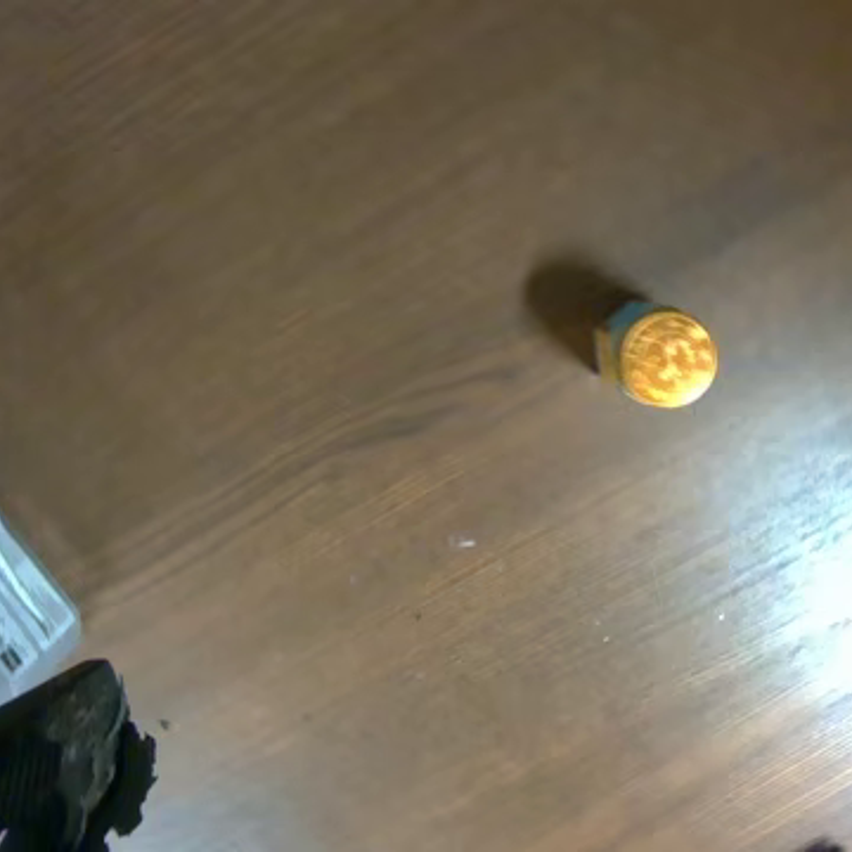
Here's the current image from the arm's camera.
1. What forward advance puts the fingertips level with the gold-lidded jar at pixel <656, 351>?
roughly 21.5 cm
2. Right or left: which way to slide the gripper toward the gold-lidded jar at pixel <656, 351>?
right
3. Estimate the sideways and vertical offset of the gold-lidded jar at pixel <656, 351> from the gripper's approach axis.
6.2 cm to the right; 2.9 cm down
